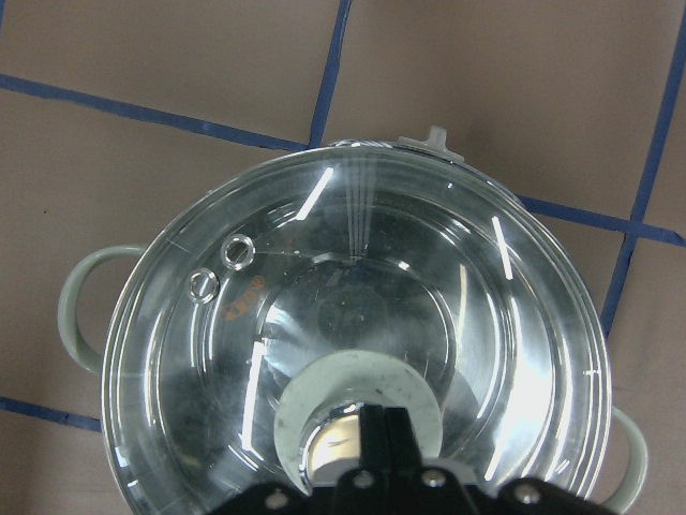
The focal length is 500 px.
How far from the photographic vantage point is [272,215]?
0.246 m

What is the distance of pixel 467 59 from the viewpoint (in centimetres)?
35.8

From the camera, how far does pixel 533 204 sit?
0.363 m

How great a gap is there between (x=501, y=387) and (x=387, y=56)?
0.240 meters

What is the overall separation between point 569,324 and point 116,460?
223 millimetres

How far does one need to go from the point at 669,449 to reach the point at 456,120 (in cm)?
29.5

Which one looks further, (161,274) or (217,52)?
(217,52)

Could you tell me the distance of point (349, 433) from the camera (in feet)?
0.575

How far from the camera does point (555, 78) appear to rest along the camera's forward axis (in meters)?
0.358

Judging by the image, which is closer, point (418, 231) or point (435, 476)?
point (435, 476)

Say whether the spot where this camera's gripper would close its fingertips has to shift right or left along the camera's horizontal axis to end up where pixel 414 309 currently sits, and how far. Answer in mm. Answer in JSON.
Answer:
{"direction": "right", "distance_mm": 25}

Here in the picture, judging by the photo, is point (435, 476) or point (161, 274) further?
point (161, 274)

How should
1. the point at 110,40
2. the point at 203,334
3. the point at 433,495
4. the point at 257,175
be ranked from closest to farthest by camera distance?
the point at 433,495
the point at 257,175
the point at 203,334
the point at 110,40

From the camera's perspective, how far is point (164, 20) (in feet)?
1.167

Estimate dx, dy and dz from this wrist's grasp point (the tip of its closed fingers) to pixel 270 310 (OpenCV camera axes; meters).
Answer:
(-0.051, -0.031, 0.103)

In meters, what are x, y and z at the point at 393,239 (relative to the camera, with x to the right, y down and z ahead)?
(0.026, -0.010, 0.261)

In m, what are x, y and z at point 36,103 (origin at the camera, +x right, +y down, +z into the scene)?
(-0.223, -0.113, 0.360)

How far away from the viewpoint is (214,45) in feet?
1.171

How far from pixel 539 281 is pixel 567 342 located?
0.033 metres

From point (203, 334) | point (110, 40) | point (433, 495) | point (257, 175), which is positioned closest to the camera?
point (433, 495)

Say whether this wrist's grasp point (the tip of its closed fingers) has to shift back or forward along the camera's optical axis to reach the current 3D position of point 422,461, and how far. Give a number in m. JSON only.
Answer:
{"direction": "back", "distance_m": 0.035}

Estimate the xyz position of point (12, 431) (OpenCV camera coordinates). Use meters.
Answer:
(-0.252, 0.131, 0.374)

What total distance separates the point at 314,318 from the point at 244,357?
0.042 metres

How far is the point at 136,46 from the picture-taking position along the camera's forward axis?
1.171 ft

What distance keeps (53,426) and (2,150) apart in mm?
208

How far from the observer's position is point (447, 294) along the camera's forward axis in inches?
10.38

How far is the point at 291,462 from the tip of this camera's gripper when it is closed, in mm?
55
